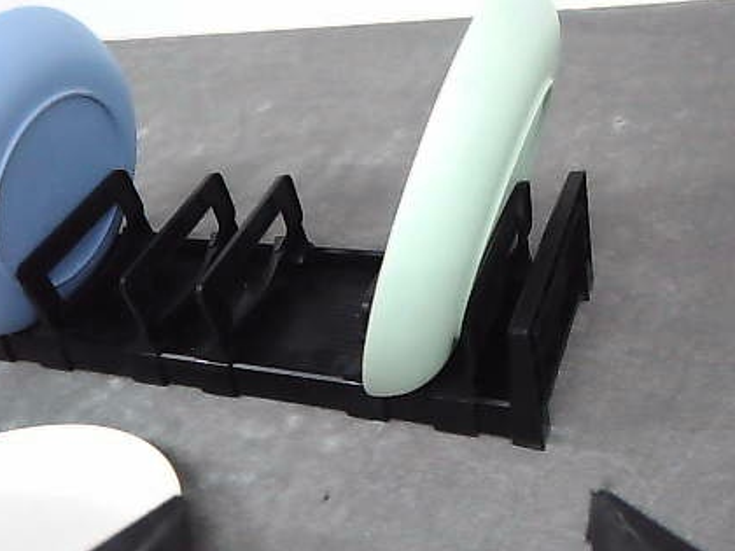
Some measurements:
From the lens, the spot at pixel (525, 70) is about 297 millimeters away.
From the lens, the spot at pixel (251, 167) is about 630 millimeters away.
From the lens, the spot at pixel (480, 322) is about 353 millimeters away.
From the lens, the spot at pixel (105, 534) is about 390 millimeters away.
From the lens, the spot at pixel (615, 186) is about 503 millimeters away.
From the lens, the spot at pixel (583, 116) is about 571 millimeters away.
